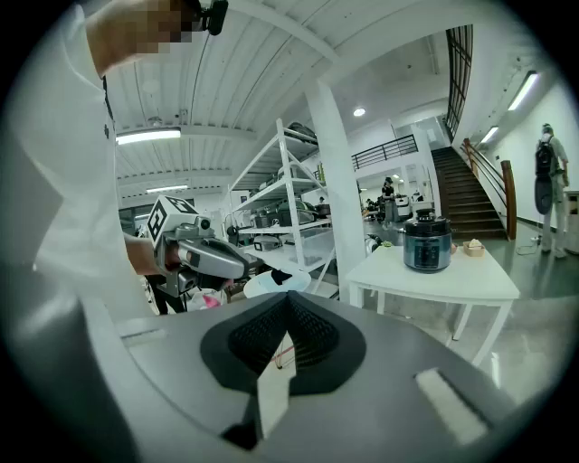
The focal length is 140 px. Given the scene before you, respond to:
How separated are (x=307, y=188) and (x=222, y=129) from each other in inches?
75.28

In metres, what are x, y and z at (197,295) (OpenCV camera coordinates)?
(-1.261, 0.934, 1.539)

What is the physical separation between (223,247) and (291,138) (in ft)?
4.277

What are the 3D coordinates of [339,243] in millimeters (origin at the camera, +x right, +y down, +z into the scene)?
(496, 172, 1328)

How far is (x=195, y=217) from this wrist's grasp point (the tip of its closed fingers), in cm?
20.2

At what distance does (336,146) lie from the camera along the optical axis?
1.215m

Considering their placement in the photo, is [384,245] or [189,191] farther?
[189,191]

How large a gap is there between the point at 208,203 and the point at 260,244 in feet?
13.201

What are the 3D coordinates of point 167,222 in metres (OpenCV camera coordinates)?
(-0.176, -0.007, 0.157)

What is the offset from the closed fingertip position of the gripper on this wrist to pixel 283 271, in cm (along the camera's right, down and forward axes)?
(-4.6, 29.6, 92.0)

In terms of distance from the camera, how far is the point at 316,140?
4.338ft

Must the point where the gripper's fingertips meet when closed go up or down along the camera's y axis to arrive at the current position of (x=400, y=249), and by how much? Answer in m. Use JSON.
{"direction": "down", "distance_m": 0.109}

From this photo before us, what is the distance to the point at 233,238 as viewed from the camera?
2.398 meters

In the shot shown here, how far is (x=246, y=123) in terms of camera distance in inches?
80.34

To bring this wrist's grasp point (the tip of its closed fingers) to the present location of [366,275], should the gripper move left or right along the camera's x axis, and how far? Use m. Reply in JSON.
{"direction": "right", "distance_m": 0.412}

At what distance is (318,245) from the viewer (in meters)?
1.400

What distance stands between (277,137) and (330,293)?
173.3 cm

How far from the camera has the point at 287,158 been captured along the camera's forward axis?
108.1cm

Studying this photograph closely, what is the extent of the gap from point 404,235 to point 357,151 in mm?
7505

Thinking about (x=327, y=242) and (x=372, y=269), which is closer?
(x=372, y=269)

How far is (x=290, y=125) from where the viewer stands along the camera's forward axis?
125.8cm

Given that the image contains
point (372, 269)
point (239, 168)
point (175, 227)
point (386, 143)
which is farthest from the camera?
point (386, 143)

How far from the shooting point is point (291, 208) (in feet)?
3.636

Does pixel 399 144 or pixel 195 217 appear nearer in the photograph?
pixel 195 217

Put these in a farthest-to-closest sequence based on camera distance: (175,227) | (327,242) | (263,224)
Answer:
(263,224) > (327,242) > (175,227)

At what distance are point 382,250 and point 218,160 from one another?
13.024ft

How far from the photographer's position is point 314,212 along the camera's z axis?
1.376 metres
